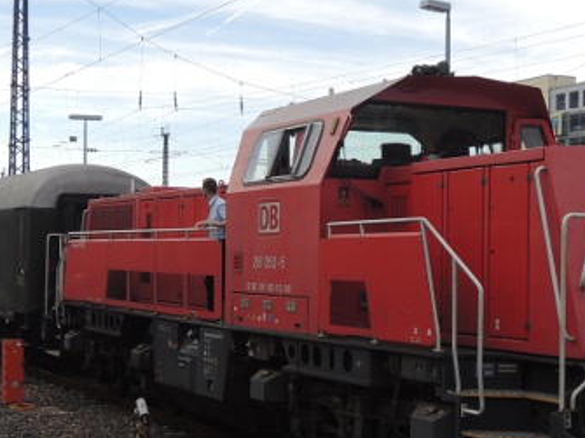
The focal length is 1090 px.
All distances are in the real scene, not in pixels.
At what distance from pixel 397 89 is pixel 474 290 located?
209 cm

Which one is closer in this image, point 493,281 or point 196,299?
point 493,281

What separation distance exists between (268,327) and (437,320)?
9.07 ft

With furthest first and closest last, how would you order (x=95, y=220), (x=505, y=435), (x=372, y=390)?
(x=95, y=220), (x=372, y=390), (x=505, y=435)

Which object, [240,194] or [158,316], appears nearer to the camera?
[240,194]

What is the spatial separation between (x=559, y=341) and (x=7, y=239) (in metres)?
13.5

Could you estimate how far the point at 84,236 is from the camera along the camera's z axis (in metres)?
16.3

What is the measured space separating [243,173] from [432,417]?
152 inches

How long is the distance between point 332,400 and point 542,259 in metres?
2.87

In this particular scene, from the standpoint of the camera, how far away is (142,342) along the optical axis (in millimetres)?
14221

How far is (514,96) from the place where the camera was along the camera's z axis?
978 centimetres

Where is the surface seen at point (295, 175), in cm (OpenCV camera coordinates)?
(3, -38, 977)

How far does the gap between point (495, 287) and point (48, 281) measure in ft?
36.5

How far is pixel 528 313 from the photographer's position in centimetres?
771

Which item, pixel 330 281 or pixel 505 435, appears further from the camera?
pixel 330 281

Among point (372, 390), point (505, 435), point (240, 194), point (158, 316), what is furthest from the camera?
point (158, 316)

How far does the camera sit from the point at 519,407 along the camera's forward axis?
24.8ft

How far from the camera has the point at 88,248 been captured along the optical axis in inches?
621

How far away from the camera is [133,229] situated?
48.8 ft

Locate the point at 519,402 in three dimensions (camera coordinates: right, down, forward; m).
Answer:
(1.59, 1.28, 7.56)

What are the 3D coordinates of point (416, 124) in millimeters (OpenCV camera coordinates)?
(1079, -815, 9572)

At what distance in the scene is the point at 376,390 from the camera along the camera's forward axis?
9.09 metres

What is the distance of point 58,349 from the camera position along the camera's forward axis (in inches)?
691
